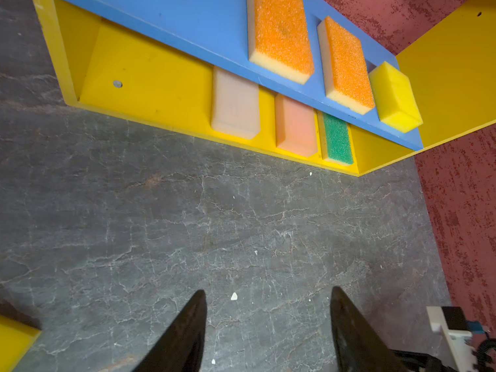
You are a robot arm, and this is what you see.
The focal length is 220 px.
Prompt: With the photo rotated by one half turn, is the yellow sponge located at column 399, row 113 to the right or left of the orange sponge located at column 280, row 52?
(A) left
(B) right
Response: (A) left

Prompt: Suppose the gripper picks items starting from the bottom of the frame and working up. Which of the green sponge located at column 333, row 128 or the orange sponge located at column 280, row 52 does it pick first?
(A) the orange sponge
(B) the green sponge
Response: (B) the green sponge

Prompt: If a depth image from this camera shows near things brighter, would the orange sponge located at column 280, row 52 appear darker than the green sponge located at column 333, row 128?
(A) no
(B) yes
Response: (A) no

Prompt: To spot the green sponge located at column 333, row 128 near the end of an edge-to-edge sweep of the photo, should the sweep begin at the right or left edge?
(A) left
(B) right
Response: (A) left

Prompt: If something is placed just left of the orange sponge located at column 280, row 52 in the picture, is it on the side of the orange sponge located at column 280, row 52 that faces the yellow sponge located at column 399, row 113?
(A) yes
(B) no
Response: (B) no

